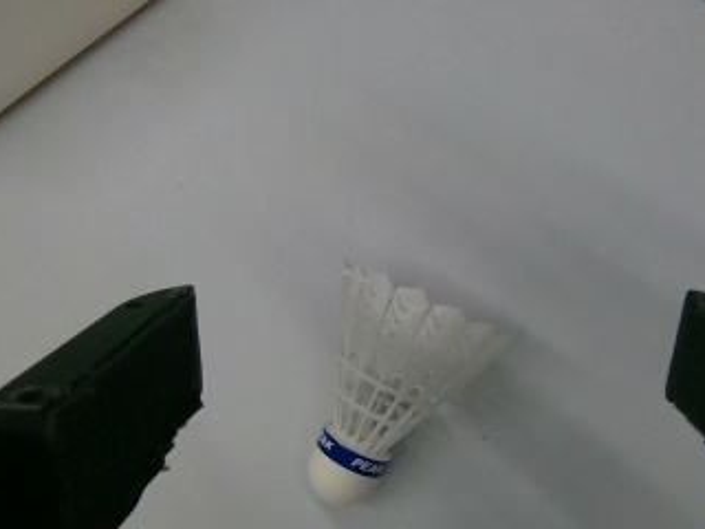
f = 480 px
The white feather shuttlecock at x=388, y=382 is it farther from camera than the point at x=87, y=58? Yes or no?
No
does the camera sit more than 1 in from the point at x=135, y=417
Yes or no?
Yes
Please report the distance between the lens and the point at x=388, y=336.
Around 15.0 cm
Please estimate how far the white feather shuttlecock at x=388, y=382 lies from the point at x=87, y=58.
Around 29.5 cm
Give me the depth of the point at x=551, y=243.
Around 19.3 cm
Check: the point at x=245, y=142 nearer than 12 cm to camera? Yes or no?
No
